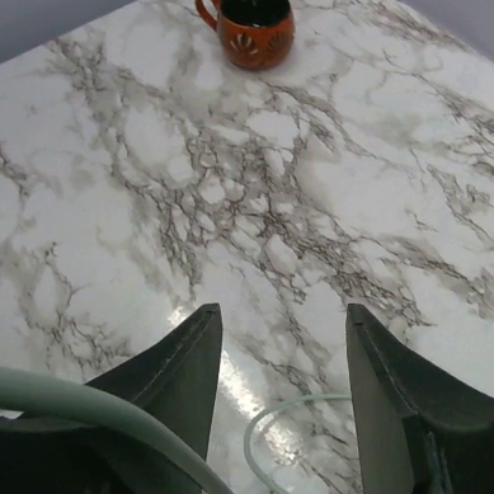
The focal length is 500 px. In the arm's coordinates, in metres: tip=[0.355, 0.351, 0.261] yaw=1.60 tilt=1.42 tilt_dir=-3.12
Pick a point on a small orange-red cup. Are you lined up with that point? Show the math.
Small orange-red cup: at (262, 42)
Spot straight below the gripper: (284, 455)
Error right in the picture ≈ -0.026 m
Error up in the picture ≈ 0.378 m
Picture right, in the arm's axes = (cos(yaw), sin(yaw)) = (cos(1.60), sin(1.60)) = (-0.029, 1.000)
Picture up, in the arm's axes = (-sin(yaw), cos(yaw)) = (-1.000, -0.029)
Move = error right * picture right + error up * picture up = -0.026 * (-0.029, 1.000) + 0.378 * (-1.000, -0.029) = (-0.377, -0.037) m
Goal = tip + move = (0.355, 0.351) + (-0.377, -0.037) = (-0.022, 0.314) m
Length of the move = sqrt((-0.377)^2 + (-0.037)^2) = 0.379 m
Lined up (within 0.02 m)? 0.379 >= 0.02, so no
